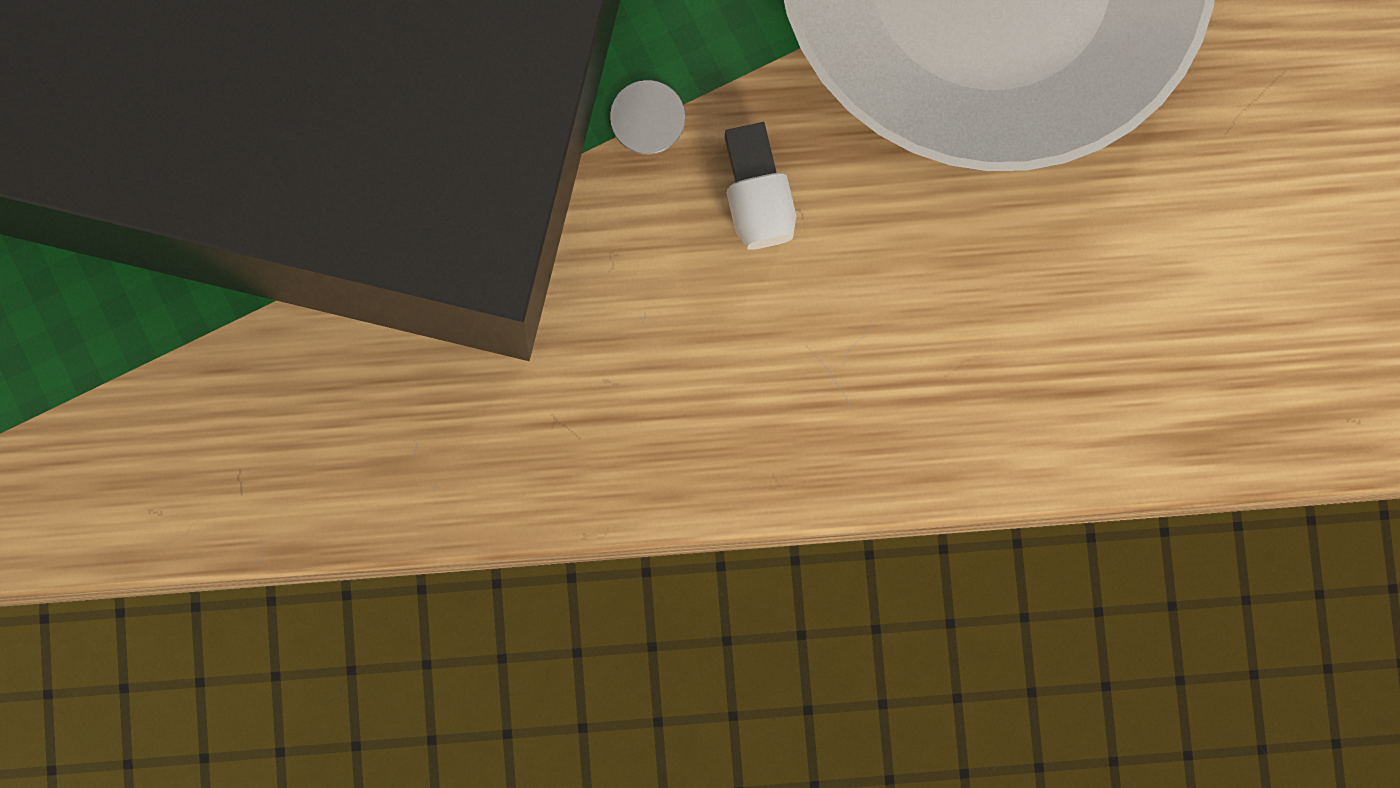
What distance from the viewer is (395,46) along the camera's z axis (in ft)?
2.99

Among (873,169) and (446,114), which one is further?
(873,169)

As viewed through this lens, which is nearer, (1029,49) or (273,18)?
(273,18)

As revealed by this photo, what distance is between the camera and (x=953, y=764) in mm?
1660

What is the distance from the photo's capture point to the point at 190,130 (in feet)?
2.97

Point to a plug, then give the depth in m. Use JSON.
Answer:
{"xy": [758, 190], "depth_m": 0.964}

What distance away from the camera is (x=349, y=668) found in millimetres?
1657

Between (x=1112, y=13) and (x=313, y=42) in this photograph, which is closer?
(x=313, y=42)

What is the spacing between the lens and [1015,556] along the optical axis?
1.68 metres

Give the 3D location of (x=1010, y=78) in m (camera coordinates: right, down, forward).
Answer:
(0.101, -0.103, 0.987)

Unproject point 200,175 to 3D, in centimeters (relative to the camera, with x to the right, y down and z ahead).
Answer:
(-14.9, -6.5, 90.4)

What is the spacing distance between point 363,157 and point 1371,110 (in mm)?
334

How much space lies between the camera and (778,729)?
166.0 centimetres

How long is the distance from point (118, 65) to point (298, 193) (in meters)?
0.07

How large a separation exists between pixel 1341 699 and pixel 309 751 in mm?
568

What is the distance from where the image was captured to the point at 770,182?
37.96 inches

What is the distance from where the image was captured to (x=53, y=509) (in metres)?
0.96

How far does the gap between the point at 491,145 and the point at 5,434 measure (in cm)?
18.9
